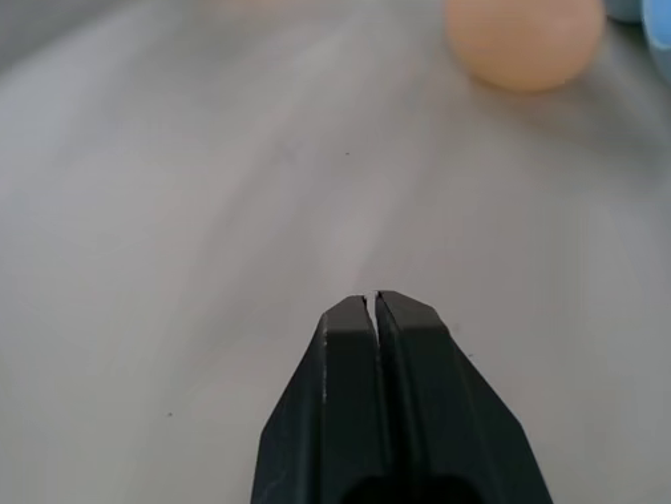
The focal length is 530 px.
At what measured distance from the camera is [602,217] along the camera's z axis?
143mm

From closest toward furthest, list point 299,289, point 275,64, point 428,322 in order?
point 428,322, point 299,289, point 275,64

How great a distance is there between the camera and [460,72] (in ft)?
0.595

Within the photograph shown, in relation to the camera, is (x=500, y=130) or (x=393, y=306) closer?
(x=393, y=306)

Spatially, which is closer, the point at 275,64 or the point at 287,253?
the point at 287,253

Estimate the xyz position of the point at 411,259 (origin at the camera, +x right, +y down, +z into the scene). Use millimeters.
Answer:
(21, 2, 142)

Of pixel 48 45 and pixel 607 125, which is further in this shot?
pixel 48 45

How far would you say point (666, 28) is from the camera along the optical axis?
0.157 meters

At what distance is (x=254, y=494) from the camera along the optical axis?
6.2 cm

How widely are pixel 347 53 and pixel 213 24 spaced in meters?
0.059

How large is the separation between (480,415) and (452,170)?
106 mm

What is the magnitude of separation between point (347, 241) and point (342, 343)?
75 mm

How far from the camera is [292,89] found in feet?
0.610

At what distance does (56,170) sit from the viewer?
6.85 inches

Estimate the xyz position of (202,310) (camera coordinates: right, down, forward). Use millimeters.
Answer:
(-35, 16, 140)

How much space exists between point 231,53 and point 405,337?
161 millimetres

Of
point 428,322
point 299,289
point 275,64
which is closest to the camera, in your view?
point 428,322

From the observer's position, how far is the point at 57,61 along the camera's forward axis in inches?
8.18

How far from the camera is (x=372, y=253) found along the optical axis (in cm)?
14.5

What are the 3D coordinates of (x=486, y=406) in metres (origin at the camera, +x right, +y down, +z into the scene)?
(0.020, 0.020, 0.066)

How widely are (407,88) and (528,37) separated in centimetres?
4.2

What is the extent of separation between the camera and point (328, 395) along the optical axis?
0.217 ft
